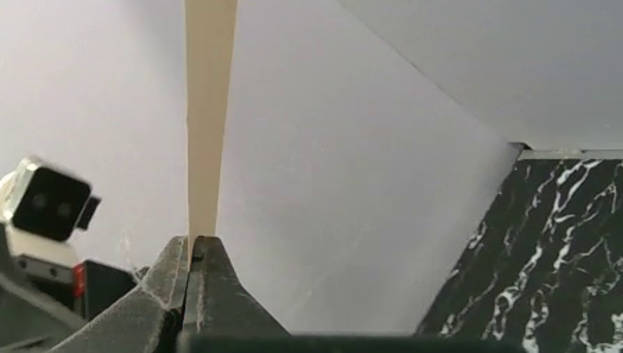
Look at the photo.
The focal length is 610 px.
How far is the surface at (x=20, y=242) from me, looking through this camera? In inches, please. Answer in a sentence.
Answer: The surface at (x=20, y=242) lies at roughly 12.6 in from the camera.
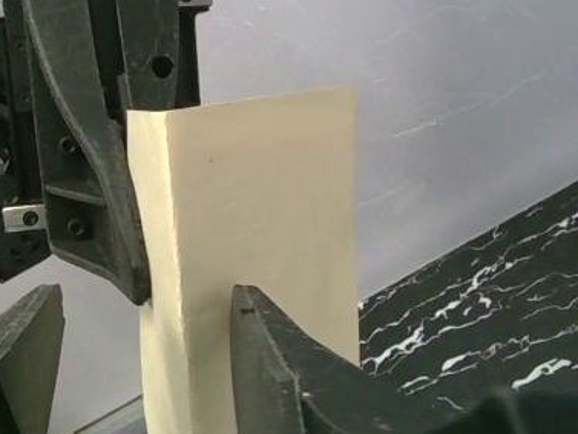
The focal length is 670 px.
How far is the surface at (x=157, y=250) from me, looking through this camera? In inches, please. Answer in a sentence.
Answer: The surface at (x=157, y=250) lies at roughly 6.4 in from the camera.
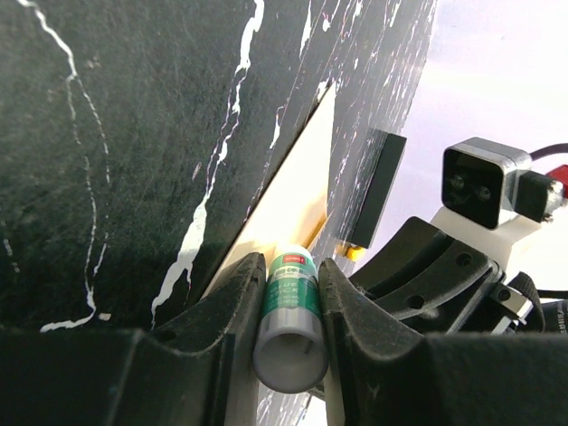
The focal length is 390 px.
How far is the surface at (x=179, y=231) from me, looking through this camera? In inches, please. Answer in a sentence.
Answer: The surface at (x=179, y=231) lies at roughly 3.8 in from the camera.
